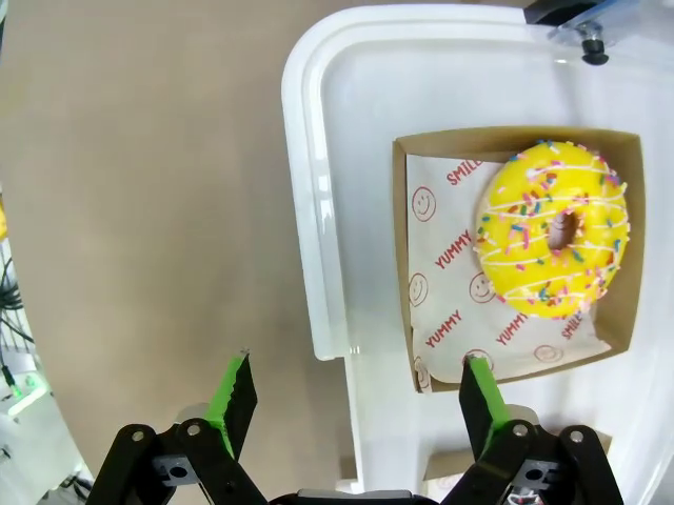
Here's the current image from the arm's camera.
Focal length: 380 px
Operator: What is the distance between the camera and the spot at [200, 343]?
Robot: I'd estimate 23.7 centimeters.
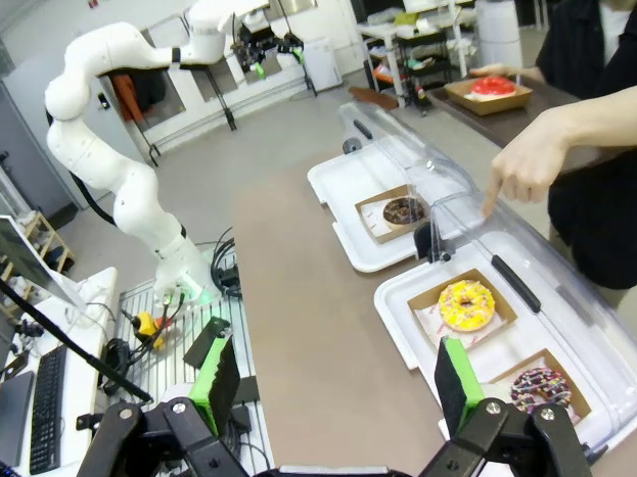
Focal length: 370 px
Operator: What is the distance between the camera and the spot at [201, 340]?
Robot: I'd estimate 90.2 centimeters.
